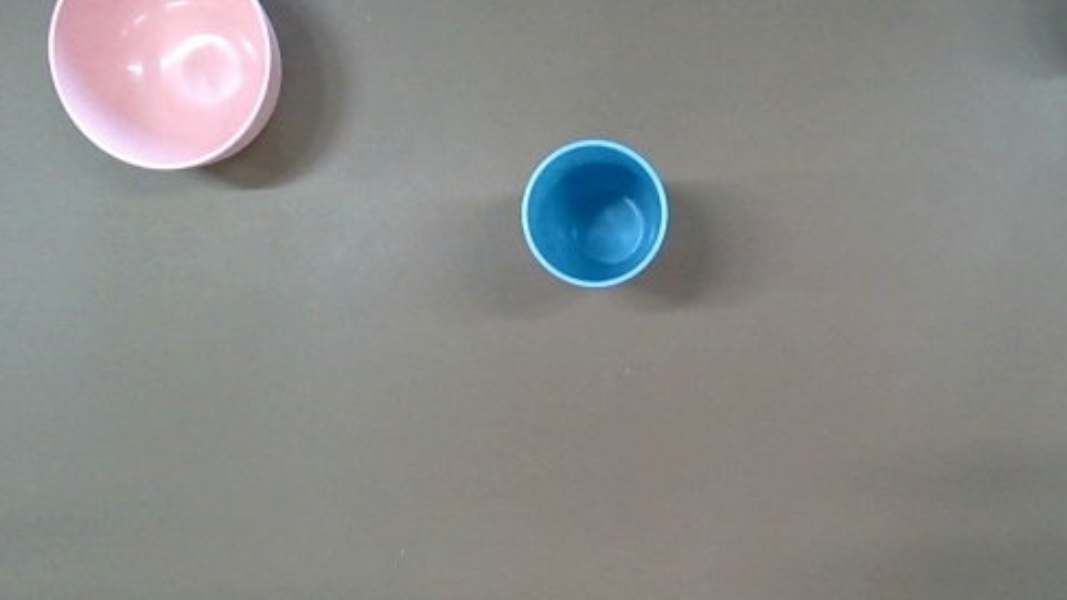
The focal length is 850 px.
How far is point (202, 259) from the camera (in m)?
0.57
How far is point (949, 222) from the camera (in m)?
0.56
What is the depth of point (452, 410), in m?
0.58
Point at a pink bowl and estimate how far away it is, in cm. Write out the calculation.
Location: (163, 44)
Edge pixels: (56, 89), (266, 19)
Apparent size = sqrt((266 - 56)**2 + (89 - 19)**2) = 221 px
Physical size ~ 13.0 cm
Depth = focal length * physical size / apparent size = 850 * 13.0 / 221 = 50.0 cm
